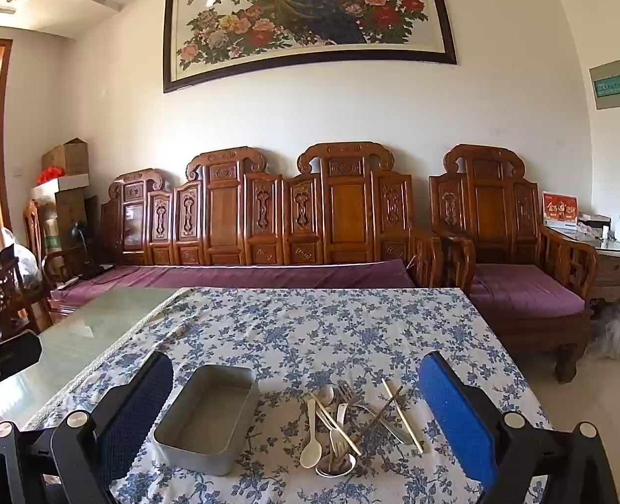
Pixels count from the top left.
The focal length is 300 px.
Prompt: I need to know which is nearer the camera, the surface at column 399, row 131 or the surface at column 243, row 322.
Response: surface at column 243, row 322

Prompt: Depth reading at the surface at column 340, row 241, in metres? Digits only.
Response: 1.61

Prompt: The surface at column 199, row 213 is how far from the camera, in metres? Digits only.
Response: 1.74

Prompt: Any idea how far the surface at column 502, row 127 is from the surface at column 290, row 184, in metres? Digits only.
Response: 1.31

